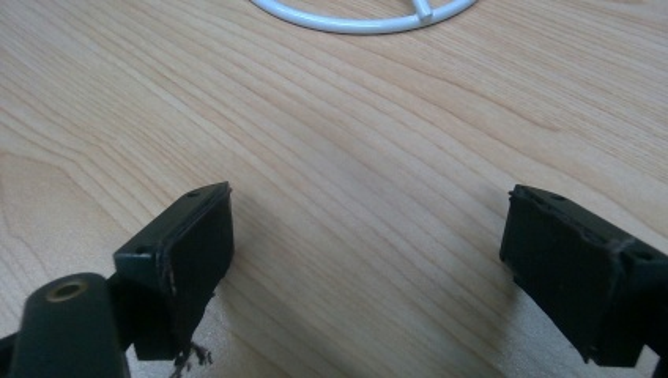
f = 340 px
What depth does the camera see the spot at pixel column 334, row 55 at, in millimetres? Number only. 140
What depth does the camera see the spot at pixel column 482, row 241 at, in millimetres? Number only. 104
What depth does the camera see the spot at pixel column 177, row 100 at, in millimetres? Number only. 130
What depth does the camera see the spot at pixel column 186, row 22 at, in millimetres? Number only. 150
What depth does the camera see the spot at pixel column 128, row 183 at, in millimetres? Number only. 113
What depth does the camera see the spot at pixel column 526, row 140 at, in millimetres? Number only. 121
